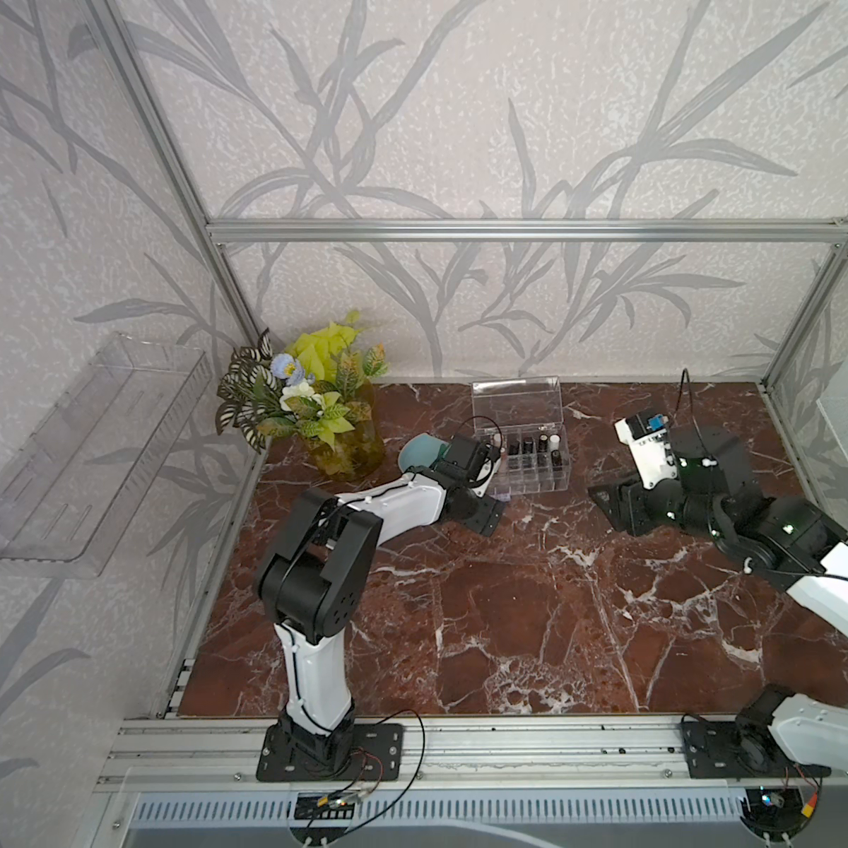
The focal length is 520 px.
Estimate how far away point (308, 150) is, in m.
0.877
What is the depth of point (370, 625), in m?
0.877
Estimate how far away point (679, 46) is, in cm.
76.8
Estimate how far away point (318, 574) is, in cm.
50.8
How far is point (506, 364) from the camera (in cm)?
124.2
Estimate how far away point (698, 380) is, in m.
1.258
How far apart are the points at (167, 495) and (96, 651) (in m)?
0.253
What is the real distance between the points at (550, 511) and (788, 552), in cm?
56.7
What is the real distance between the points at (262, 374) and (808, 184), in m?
1.018
